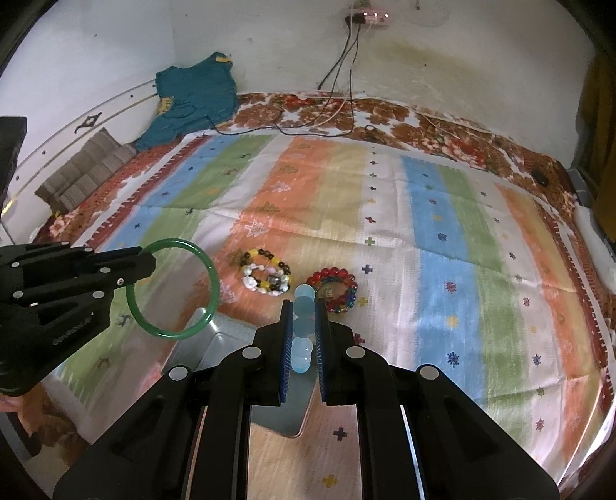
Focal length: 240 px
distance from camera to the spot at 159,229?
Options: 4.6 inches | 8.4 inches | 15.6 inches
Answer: 15.6 inches
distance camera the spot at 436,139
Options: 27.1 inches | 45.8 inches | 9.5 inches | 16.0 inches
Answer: 27.1 inches
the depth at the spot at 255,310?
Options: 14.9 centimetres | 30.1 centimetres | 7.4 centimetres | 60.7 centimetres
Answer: 30.1 centimetres
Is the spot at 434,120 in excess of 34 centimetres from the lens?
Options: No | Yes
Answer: Yes
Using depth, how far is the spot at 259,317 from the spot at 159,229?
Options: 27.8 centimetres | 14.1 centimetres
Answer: 27.8 centimetres
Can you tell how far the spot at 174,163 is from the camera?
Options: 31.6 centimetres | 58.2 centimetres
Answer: 58.2 centimetres
